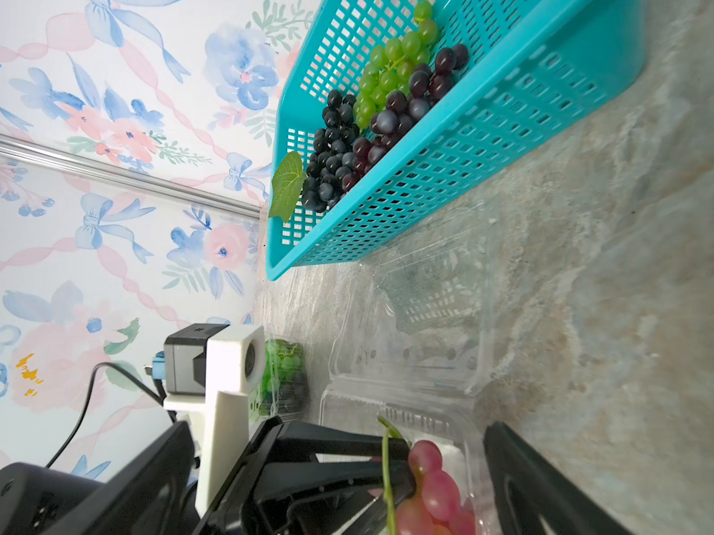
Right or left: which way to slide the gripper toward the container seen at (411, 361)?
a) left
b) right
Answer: b) right
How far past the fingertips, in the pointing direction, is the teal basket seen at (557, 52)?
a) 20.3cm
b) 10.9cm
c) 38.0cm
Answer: b) 10.9cm
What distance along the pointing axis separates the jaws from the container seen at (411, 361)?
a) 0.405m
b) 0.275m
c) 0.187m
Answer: c) 0.187m
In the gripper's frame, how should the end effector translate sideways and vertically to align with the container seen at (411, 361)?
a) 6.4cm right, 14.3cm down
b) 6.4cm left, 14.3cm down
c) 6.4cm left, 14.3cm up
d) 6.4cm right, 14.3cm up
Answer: a) 6.4cm right, 14.3cm down
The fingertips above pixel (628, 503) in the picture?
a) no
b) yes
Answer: b) yes
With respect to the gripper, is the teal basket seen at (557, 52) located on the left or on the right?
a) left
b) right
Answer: b) right
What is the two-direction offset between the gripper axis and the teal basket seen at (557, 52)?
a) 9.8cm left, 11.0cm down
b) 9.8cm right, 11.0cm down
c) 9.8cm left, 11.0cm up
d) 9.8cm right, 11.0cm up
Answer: d) 9.8cm right, 11.0cm up
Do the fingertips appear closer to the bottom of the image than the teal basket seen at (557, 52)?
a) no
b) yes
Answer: b) yes
